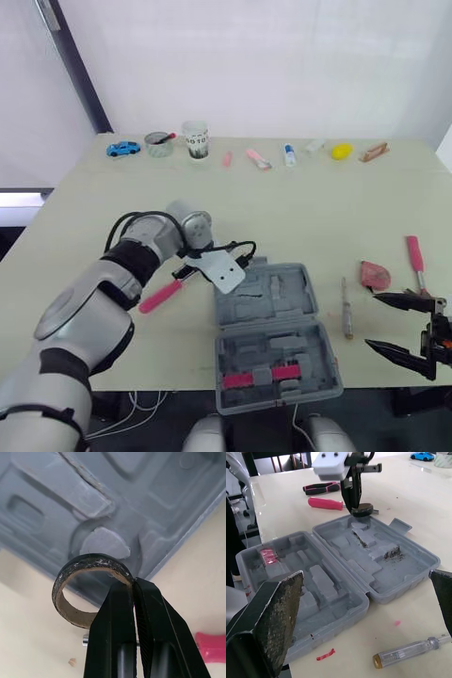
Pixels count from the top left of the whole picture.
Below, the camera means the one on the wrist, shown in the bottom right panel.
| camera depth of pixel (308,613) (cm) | 22.3 |
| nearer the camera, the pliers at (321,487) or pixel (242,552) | pixel (242,552) |
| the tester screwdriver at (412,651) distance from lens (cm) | 18.8 |
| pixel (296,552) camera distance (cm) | 32.2 |
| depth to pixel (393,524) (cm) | 34.1 |
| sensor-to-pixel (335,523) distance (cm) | 35.0 |
